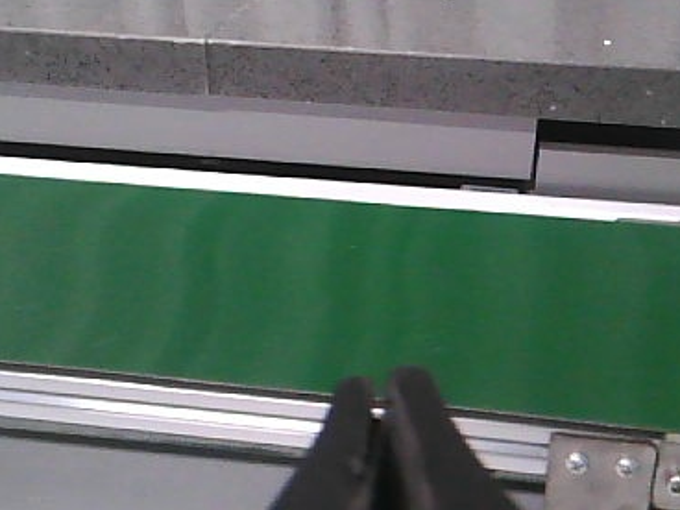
Please report the distance between the lens and the spot at pixel (540, 71). Give it in inches. Leave out the unit.
Answer:
22.1
Along the camera's depth axis, how much farther is the spot at pixel (435, 82) than the spot at pixel (570, 505)? Give it in inches. Leave out the unit.
Answer:
10.6
distance from camera to the spot at pixel (154, 98)? Give it in inches. Leave out the unit.
Answer:
24.8
I need the actual distance from the spot at pixel (533, 156) to the spot at pixel (540, 71), not the on-screen one. Give it in inches. Leave out the unit.
Answer:
2.6
What distance is the spot at pixel (649, 239) from the camera at? Give it in inches. Leave out the unit.
Answer:
16.1
Checking: how far is the spot at pixel (333, 470) from my camera right now? Give it in inches. Leave out the unit.
Answer:
3.5
